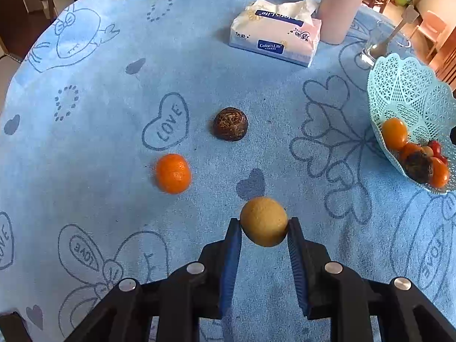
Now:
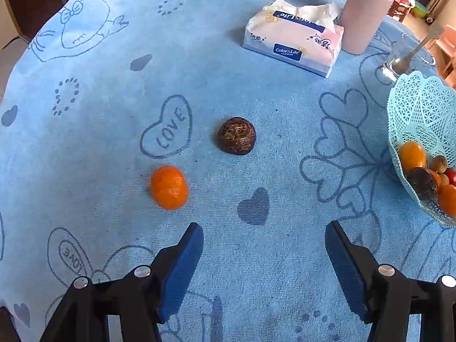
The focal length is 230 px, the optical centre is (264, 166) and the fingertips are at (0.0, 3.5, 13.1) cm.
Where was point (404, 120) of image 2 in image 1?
[385, 100]
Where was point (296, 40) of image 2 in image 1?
[278, 35]
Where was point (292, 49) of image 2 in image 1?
[274, 43]
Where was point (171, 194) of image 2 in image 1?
[176, 180]
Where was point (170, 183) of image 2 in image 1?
[174, 170]
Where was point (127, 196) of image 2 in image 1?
[134, 187]
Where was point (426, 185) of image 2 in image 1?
[411, 157]
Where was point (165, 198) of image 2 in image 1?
[170, 184]
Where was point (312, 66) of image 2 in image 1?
[294, 57]
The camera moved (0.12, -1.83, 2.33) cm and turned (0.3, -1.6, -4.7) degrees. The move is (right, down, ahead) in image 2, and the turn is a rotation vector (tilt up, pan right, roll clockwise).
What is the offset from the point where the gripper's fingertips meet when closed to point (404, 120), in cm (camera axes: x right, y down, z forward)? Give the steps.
Same point in image 1: (385, 100)
Lens distortion: too large to triangulate
Depth by eye ≈ 28.0 cm
Right of the camera ≈ 20.1 cm
Down from the camera ≈ -6.5 cm
Offset = (right, down, depth) - fingertips = (20.1, -6.5, 28.0) - (0.0, 3.5, 13.1) = (20.1, -10.0, 14.9) cm
If I closed now, would that point be between the fingertips? no
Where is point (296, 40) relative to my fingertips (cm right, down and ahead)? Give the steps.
Same point in image 1: (278, 35)
Lens distortion: too large to triangulate
Depth by eye ≈ 26.0 cm
Right of the camera ≈ 4.2 cm
Down from the camera ≈ -16.2 cm
Offset = (right, down, depth) - fingertips = (4.2, -16.2, 26.0) - (0.0, 3.5, 13.1) = (4.2, -19.7, 12.9) cm
If I closed now, would that point be between the fingertips? no
